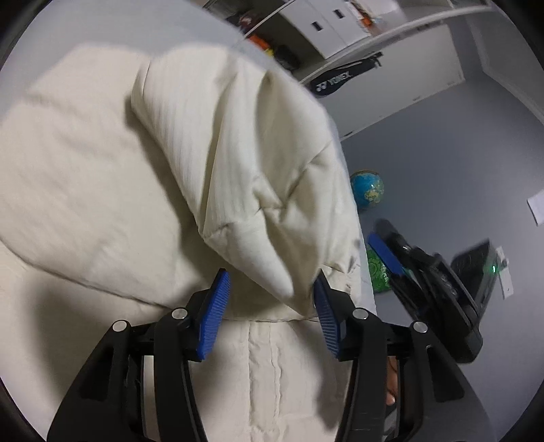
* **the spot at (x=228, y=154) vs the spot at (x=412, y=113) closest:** The spot at (x=228, y=154).
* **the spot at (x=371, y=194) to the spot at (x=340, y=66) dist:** 4 ft.
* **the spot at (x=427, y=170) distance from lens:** 5 ft.
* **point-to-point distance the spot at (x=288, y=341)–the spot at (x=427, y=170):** 6 ft.
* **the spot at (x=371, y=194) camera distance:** 5 ft.
